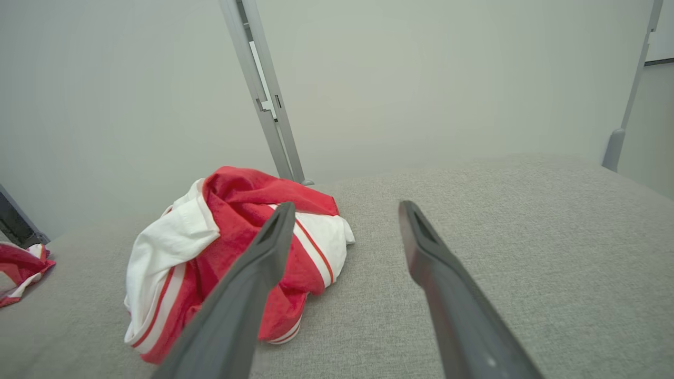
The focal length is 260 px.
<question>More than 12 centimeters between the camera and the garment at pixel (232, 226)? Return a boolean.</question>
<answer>true</answer>
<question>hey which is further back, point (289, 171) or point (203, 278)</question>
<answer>point (289, 171)</answer>
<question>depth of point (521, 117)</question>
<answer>69.7 centimeters</answer>
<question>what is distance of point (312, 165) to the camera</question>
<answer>78.5 centimeters</answer>
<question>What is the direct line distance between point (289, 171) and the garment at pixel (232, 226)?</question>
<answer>58.8 centimeters</answer>
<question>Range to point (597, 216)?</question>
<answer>27.2 centimeters</answer>
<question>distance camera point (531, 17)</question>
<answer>59.5 centimeters</answer>
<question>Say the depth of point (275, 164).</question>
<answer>78.9 centimeters</answer>
